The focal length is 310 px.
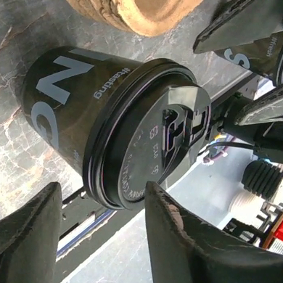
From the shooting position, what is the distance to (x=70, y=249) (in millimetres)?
340

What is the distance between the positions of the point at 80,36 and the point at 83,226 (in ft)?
0.69

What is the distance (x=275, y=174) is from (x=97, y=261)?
0.56 m

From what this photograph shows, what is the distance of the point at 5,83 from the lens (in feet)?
0.64

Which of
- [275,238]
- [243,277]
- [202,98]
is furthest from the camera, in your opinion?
[275,238]

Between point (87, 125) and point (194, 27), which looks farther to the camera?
point (194, 27)

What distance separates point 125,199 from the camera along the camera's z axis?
0.16m

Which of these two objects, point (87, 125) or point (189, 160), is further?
point (189, 160)

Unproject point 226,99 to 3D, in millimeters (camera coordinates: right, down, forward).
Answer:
(125, -64, 493)

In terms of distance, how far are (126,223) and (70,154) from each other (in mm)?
281

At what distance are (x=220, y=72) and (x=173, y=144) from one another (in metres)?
0.30

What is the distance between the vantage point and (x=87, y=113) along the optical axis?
0.16 m

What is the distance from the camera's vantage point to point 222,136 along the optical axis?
55.0cm

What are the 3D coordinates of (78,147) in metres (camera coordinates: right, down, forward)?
(-0.032, 0.003, 0.157)

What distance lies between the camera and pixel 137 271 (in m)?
0.55

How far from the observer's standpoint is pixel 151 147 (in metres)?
0.17

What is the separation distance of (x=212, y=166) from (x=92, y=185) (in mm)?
486

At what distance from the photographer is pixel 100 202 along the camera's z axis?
16.0cm

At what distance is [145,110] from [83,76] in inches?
1.79

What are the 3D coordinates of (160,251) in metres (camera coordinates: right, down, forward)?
(0.006, 0.034, 0.097)

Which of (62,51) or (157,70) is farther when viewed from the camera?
(62,51)

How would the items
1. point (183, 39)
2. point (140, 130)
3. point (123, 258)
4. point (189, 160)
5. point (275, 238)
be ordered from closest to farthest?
point (140, 130), point (189, 160), point (183, 39), point (123, 258), point (275, 238)

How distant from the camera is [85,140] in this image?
6.04 inches
